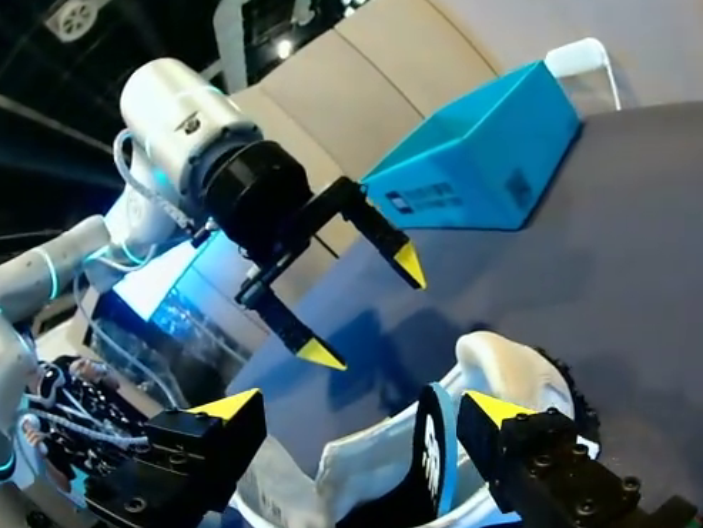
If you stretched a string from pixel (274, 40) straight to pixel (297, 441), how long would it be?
Somewhere around 5818 mm.

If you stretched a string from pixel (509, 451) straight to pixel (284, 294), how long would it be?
Somewhere around 1977 mm.

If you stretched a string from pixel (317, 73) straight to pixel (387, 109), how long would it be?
Somewhere around 636 mm.

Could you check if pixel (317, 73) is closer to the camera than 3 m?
Yes

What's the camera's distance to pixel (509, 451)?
60 mm from the camera.

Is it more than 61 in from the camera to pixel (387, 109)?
Yes

